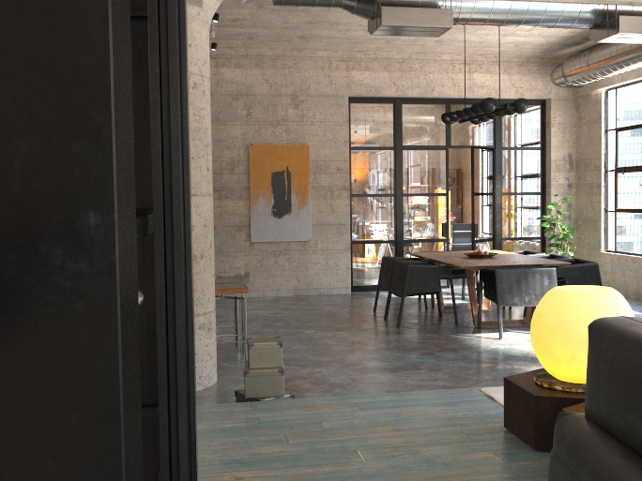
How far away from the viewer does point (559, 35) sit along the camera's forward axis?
11620mm

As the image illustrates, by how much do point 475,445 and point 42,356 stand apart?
3433 mm

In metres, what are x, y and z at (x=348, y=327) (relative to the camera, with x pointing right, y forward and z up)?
(0.33, 9.73, -1.02)

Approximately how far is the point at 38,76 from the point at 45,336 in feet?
0.27

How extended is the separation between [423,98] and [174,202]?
12.5m

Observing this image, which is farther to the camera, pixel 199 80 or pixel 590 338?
pixel 199 80

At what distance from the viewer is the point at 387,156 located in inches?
528

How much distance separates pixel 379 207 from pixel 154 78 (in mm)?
12292

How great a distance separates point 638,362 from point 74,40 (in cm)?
214

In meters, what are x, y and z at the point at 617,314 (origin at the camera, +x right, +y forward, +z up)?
(1.24, 3.41, -0.31)

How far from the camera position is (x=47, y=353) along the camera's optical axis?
270 millimetres

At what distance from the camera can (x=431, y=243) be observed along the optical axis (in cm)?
1357

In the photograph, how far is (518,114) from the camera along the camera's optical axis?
13.7m

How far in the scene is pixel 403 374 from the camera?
709cm

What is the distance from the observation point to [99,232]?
27 cm

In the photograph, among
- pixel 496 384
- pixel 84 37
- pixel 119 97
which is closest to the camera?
pixel 84 37

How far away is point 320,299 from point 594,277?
4.43 metres

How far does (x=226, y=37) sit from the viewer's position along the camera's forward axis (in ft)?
39.1

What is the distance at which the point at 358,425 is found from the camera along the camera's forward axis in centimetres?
390

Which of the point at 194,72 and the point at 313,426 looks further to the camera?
the point at 194,72

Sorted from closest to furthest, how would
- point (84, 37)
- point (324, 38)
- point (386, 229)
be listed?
point (84, 37) → point (324, 38) → point (386, 229)

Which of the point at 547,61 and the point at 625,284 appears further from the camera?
the point at 547,61

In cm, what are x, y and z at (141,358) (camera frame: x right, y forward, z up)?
(-47, 221, -31)
